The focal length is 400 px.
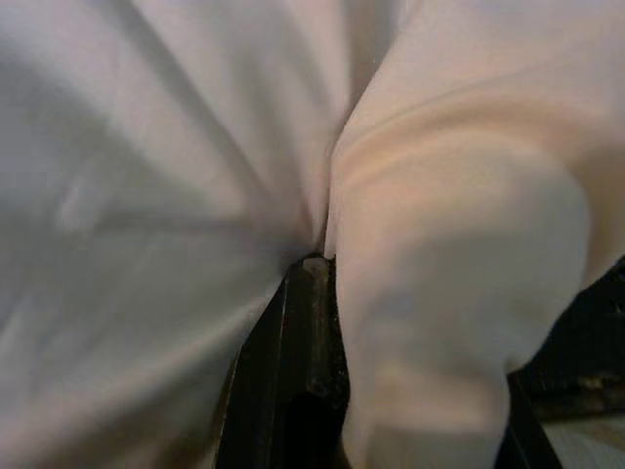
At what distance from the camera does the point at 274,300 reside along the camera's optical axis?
7.2cm

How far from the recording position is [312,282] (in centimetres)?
7.1

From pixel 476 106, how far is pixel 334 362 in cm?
4.8

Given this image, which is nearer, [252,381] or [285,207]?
[252,381]

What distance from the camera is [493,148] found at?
0.063 meters

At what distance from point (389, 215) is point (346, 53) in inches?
1.40

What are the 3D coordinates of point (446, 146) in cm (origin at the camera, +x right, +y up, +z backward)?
(2.2, 1.4, -6.5)

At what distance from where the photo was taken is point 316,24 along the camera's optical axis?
0.248 feet

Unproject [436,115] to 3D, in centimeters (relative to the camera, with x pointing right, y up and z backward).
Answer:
(2.2, 2.0, -6.9)

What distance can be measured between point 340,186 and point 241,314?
0.108 ft

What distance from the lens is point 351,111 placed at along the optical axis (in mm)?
79

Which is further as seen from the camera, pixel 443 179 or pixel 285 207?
pixel 285 207

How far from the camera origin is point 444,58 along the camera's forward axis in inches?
2.81

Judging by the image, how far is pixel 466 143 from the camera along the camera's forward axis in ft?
0.210

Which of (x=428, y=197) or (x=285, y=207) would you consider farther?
(x=285, y=207)

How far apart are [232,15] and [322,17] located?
1.7 cm

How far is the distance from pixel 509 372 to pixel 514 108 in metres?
0.042

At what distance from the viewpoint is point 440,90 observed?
0.070 metres

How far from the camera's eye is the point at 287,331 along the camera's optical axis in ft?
0.214

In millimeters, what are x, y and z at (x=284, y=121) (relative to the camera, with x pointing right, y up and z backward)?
(-6, 22, -81)
